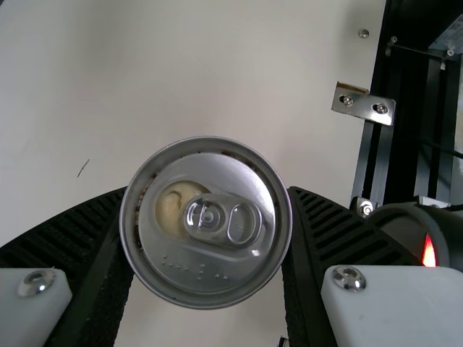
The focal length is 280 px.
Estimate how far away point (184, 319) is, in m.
0.257
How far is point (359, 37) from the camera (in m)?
0.345
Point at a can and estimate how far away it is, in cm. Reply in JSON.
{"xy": [206, 217], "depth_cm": 9.6}
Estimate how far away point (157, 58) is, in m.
0.333
